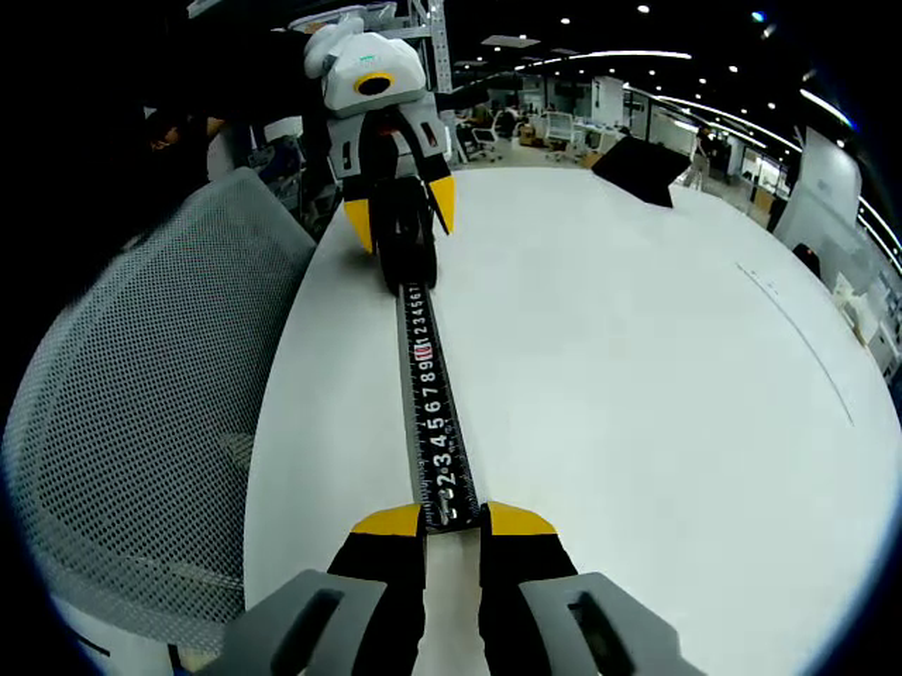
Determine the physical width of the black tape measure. Approx. 1.0 inches.
